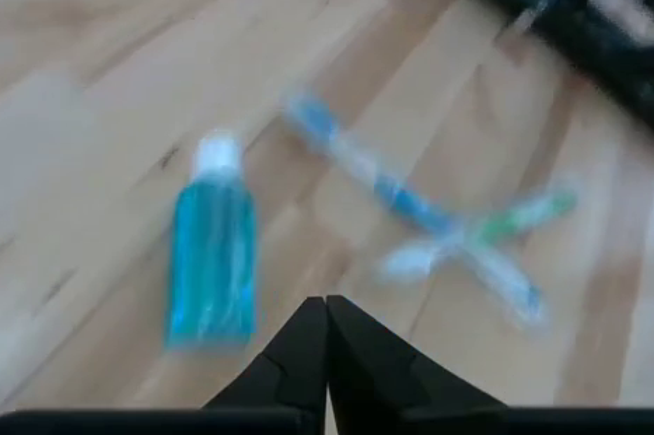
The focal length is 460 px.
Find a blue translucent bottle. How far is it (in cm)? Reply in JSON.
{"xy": [210, 316], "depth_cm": 18.6}
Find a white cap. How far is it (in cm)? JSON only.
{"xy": [217, 155], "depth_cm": 21.9}
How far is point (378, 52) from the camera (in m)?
0.30
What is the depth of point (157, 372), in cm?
18.0
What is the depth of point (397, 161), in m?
0.27
